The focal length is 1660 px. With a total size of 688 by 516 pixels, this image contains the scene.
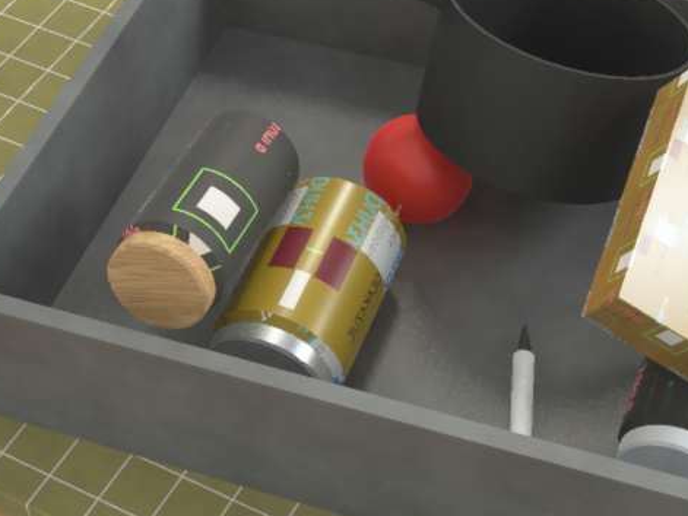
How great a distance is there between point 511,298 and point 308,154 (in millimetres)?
201

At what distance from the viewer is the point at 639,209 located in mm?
953

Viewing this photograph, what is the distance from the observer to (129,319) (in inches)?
44.46

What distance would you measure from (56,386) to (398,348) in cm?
22.3

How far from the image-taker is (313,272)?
1.030m

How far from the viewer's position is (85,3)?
1.350m

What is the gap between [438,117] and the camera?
3.534ft

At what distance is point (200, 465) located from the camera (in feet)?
3.409

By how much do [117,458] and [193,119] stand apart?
30.0 cm

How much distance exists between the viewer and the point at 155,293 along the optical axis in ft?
3.236

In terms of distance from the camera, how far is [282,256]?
1.040m

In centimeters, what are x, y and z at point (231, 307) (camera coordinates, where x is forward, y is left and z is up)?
(102.9, 6.9, -3.1)

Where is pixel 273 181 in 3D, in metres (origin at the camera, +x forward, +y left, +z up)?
(1.044, 0.044, 0.048)

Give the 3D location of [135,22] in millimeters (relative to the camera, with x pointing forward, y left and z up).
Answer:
(1160, 145, 164)

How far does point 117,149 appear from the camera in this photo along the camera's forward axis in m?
1.182
